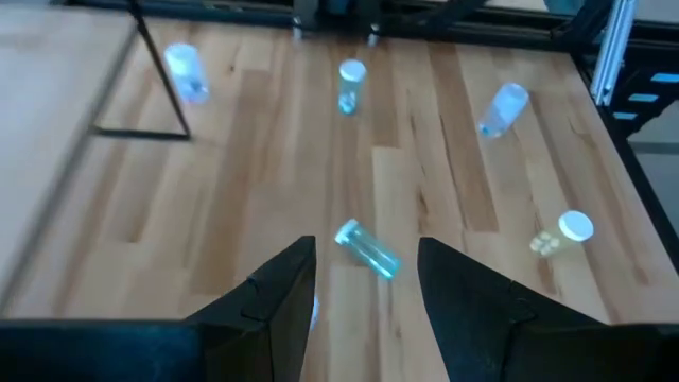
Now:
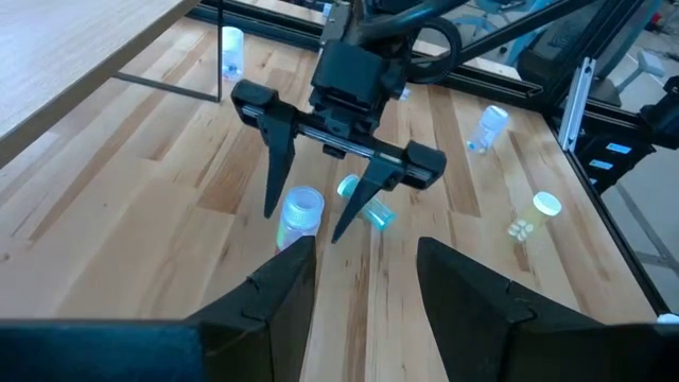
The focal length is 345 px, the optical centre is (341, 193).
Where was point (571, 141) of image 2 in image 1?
[607, 92]
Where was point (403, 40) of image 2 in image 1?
moved
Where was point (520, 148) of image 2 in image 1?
[542, 111]
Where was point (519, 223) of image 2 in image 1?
[543, 236]
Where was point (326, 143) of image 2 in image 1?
moved
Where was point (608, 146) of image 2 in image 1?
[654, 78]
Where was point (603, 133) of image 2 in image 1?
[650, 62]
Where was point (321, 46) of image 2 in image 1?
[295, 23]
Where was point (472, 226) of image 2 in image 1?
[489, 247]
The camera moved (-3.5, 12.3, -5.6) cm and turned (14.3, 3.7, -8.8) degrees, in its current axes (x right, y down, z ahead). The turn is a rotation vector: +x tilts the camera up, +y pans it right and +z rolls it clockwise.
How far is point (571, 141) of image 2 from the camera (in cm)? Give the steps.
In image 1: (607, 92)
Lens distortion: small
With the camera's turn undone = (607, 92) rotated by (-14.3, -3.7, 8.8) degrees = (572, 220)
Parallax in y = 220 - 141 = 79 px
Pixels from centre = 220 - 193 = 27 px
Depth = (focal length * move down - pixels from centre * move ahead) / parallax = (345 * 12.3 - 27 * (-5.6)) / 79 = (4243.5 - (-151.2)) / 79 = 4394.7 / 79 = 55.6 cm
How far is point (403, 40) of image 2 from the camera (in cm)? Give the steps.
In image 1: it moved, so can't triangulate
Depth by eye ~ 24.5 cm
